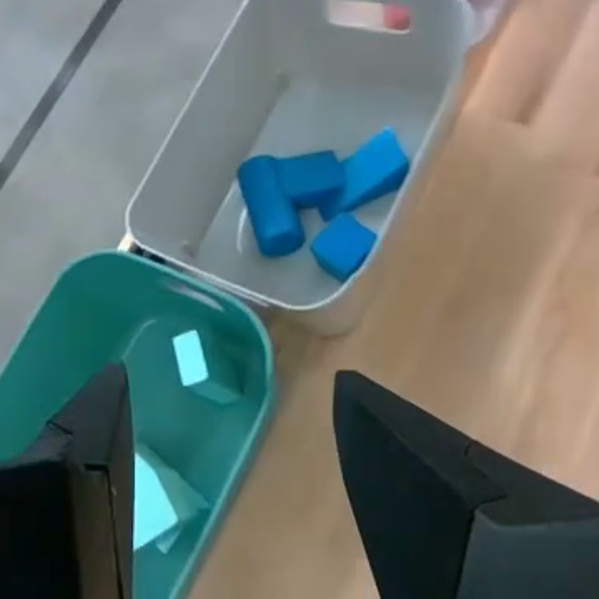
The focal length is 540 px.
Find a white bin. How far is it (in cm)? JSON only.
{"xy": [310, 82], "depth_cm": 39.0}
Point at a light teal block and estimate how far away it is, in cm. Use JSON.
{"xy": [207, 368], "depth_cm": 28.6}
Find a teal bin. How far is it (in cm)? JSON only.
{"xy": [117, 310], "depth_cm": 36.1}
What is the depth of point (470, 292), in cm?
31.3
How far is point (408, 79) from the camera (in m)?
0.348
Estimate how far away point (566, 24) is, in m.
0.347
